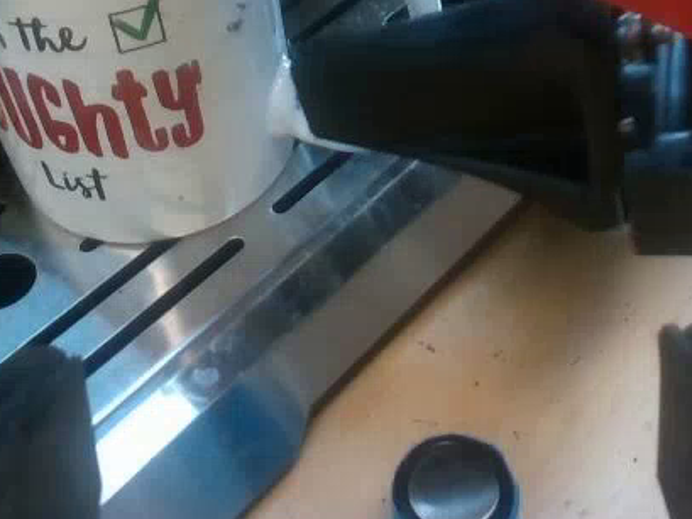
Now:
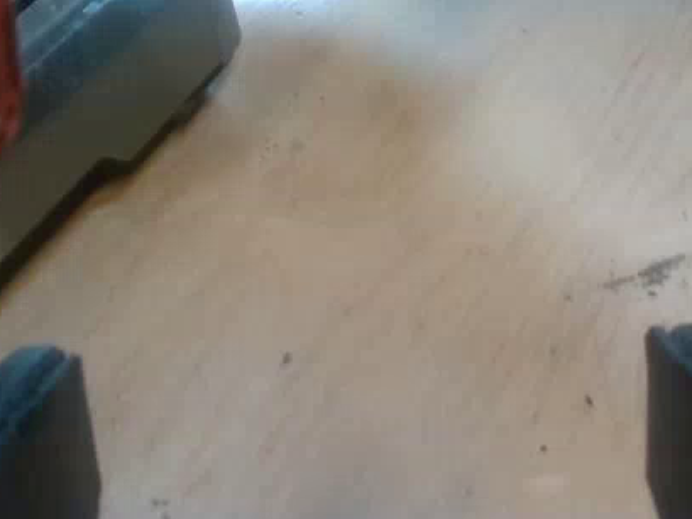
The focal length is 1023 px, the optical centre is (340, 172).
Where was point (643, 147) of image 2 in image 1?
out of view
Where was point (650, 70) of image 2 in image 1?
out of view
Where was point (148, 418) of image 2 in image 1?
[660, 324]
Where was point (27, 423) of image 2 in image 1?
on the gripper
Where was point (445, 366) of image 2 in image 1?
out of view
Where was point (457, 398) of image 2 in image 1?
out of view
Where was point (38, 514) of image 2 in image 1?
on the gripper
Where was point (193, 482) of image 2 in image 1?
out of view
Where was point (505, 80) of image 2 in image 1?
out of view
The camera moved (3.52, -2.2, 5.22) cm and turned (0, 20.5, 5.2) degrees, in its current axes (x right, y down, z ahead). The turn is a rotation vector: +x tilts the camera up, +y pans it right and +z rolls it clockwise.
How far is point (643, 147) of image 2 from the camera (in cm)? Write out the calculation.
Match in image 1: out of view, so can't triangulate
Depth ≈ 35.5 cm
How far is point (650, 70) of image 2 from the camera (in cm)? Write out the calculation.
Match in image 1: out of view, so can't triangulate
Depth ≈ 38.6 cm
